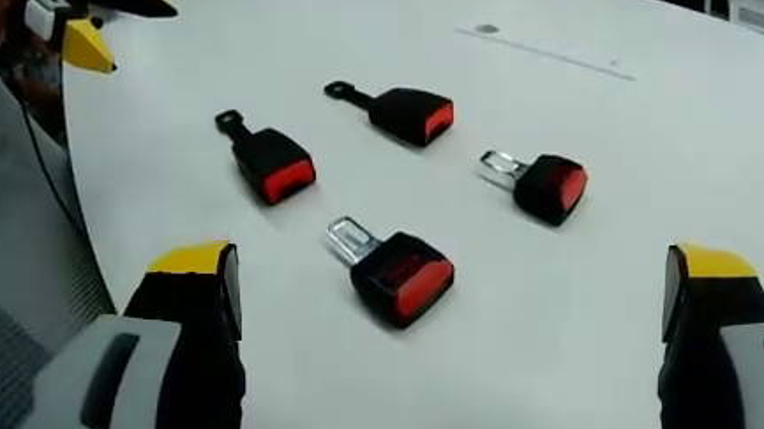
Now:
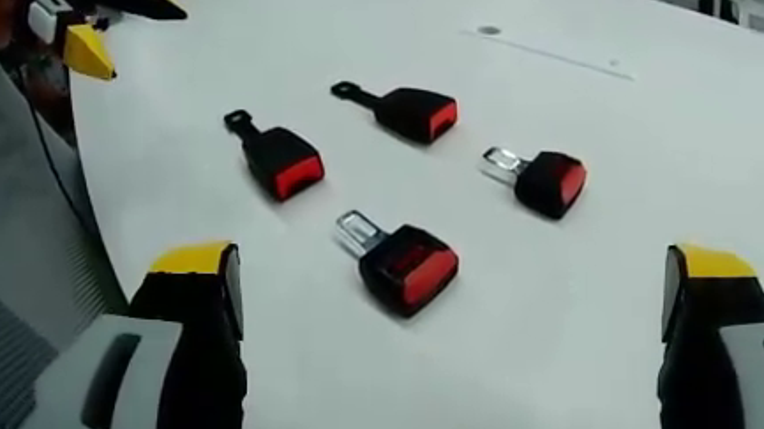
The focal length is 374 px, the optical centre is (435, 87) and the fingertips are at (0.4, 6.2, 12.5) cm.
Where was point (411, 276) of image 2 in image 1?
[405, 287]
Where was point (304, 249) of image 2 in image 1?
[295, 256]
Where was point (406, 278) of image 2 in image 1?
[399, 288]
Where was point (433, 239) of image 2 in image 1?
[427, 248]
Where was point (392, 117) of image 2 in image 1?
[387, 118]
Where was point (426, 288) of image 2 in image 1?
[420, 299]
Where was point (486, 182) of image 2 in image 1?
[483, 186]
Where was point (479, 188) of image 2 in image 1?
[475, 192]
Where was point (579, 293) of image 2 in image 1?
[579, 301]
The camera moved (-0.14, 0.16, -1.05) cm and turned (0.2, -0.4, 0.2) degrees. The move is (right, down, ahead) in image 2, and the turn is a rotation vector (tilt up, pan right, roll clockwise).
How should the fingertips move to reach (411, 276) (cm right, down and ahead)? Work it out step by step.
Match in image 1: (405, 287)
Lens distortion: too large to triangulate
Depth ≈ 19.7 cm
Right of the camera ≈ -1.4 cm
Down from the camera ≈ 11.0 cm
From the fingertips = (right, down, depth) - fingertips = (-1.4, 11.0, 19.7) - (0.4, 6.2, 12.5) = (-1.8, 4.8, 7.2) cm
Would closing now pinch that exact spot? no
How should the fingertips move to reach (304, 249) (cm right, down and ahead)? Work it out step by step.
Match in image 1: (295, 256)
Lens distortion: too large to triangulate
Depth ≈ 23.8 cm
Right of the camera ≈ -9.4 cm
Down from the camera ≈ 11.6 cm
From the fingertips = (right, down, depth) - fingertips = (-9.4, 11.6, 23.8) - (0.4, 6.2, 12.5) = (-9.8, 5.4, 11.3) cm
Would closing now pinch that exact spot? no
